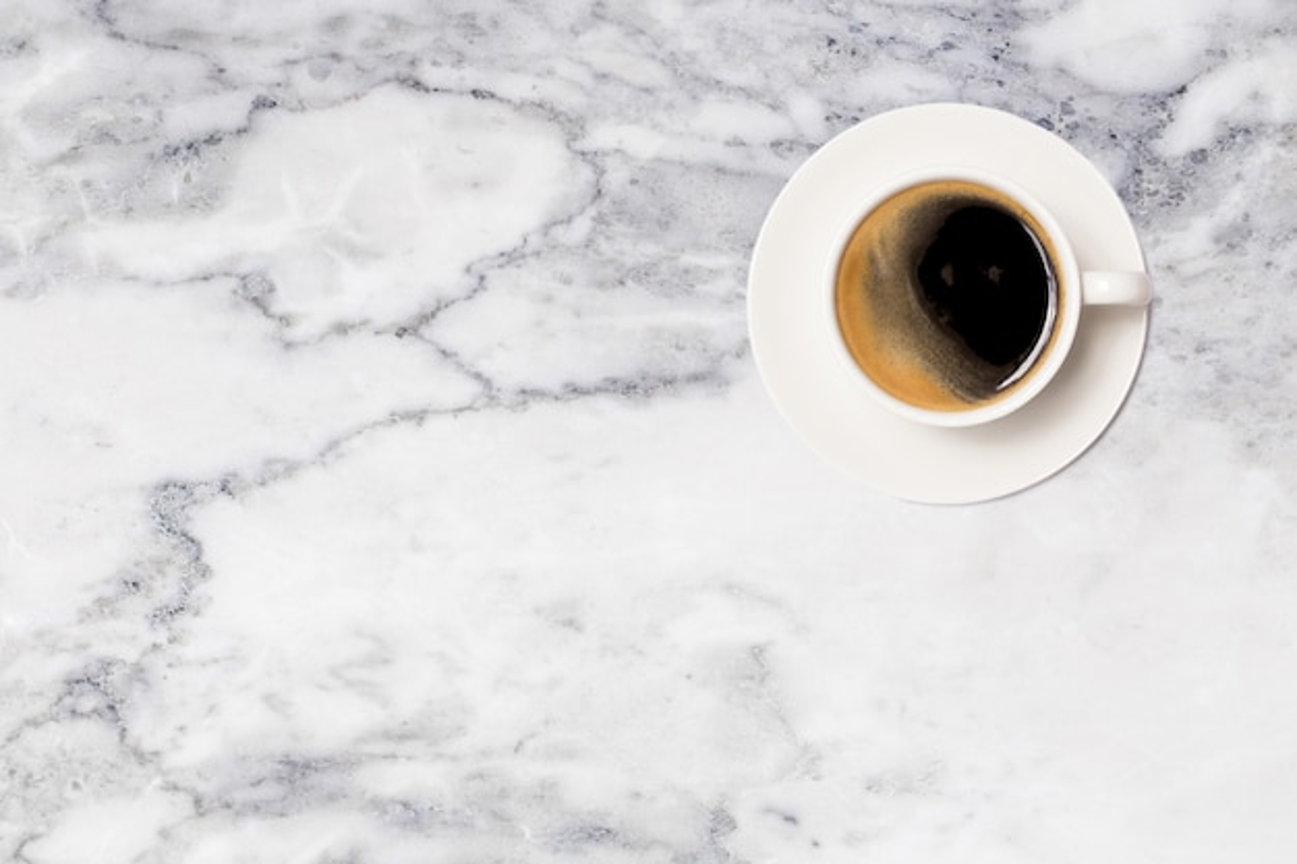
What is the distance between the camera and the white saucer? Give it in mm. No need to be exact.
About 896 mm.
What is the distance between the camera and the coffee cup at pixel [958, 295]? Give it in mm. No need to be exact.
About 870 mm.
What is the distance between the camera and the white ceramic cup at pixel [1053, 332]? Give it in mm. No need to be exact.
About 858 mm.
